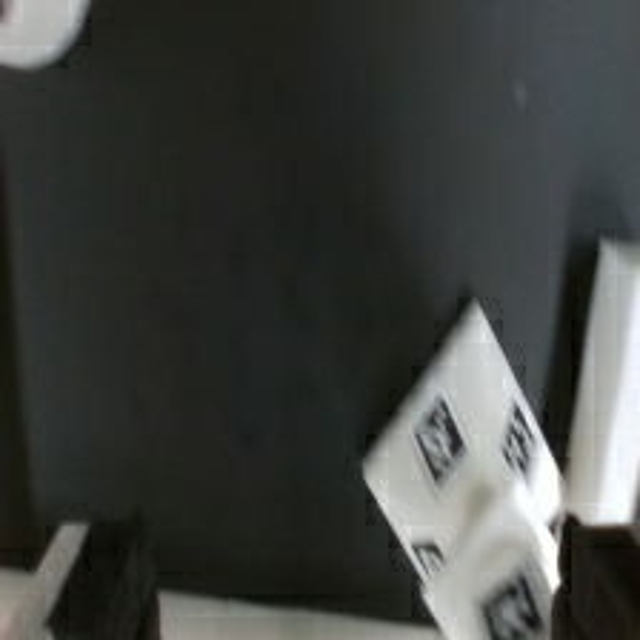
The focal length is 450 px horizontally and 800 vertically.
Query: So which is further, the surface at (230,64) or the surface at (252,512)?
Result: surface at (252,512)
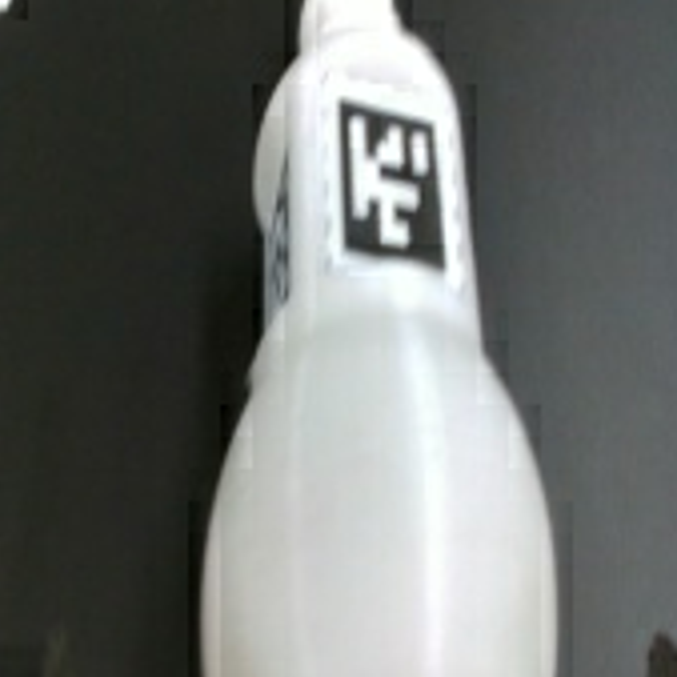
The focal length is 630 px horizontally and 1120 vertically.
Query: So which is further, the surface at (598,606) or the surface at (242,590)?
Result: surface at (598,606)
